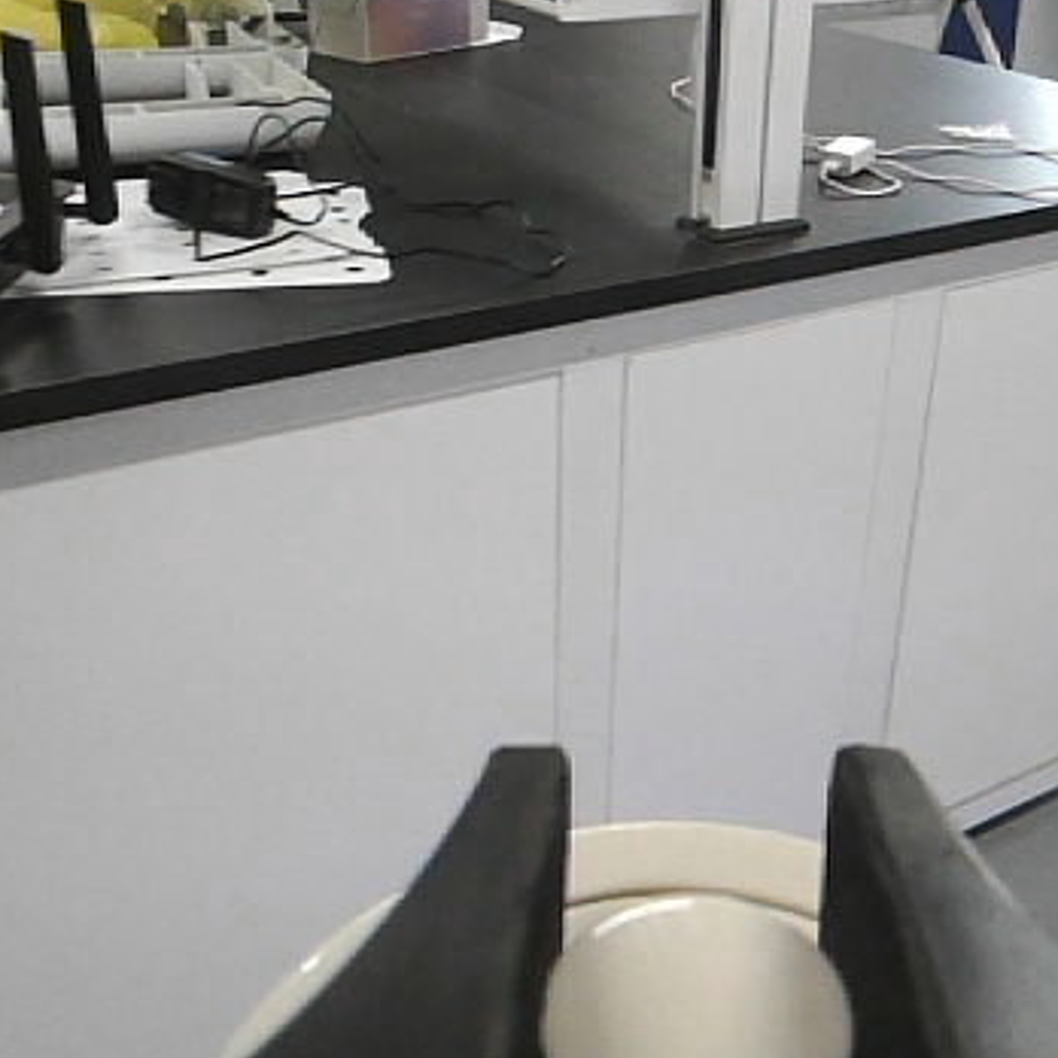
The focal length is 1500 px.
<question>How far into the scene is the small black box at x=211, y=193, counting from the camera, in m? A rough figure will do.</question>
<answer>approx. 1.13 metres</answer>
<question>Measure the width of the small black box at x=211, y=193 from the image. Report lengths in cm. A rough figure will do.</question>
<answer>approx. 6 centimetres</answer>
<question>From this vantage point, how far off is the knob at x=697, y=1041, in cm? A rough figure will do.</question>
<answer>approx. 9 centimetres</answer>
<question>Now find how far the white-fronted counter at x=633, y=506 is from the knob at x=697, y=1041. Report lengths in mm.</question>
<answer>approx. 1140 millimetres</answer>
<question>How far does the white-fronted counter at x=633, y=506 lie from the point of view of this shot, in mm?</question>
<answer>approx. 1231 millimetres</answer>
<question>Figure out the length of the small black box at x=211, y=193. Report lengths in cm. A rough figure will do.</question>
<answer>approx. 10 centimetres</answer>
